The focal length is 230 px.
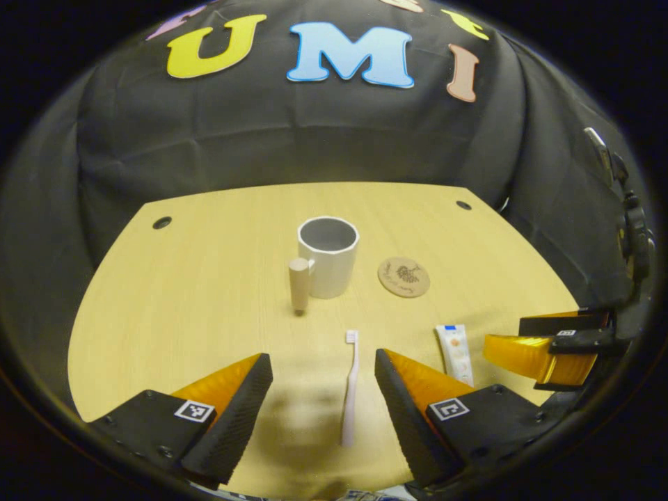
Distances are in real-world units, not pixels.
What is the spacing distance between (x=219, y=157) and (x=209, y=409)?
2.413 feet

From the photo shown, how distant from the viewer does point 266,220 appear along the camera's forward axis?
501 millimetres

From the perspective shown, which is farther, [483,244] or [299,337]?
[483,244]

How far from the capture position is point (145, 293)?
0.973ft

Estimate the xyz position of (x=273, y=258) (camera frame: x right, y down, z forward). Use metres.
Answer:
(-0.113, 0.017, 0.402)

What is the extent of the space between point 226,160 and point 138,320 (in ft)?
1.89

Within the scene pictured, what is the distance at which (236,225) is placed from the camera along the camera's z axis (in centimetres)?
47.7

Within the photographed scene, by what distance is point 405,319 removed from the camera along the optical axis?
0.32m

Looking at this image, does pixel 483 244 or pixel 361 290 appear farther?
pixel 483 244

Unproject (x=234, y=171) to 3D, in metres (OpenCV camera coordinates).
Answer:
(-0.314, -0.290, 0.620)

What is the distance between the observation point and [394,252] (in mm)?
437

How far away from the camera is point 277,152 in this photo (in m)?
0.61

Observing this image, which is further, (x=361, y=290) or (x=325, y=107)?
(x=325, y=107)

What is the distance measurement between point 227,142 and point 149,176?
12.92 inches

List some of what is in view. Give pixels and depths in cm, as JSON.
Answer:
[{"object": "pale toothbrush", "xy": [350, 387], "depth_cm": 22.1}, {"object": "white cup", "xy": [329, 257], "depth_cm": 27.3}, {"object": "round cork coaster", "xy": [404, 277], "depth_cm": 38.0}, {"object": "white toothpaste tube", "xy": [454, 352], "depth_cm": 25.7}, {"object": "wooden tabletop", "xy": [207, 292], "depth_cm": 32.2}]

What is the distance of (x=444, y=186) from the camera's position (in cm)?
77.6

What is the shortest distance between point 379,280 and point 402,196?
397 millimetres

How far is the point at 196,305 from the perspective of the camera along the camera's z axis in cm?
29.9
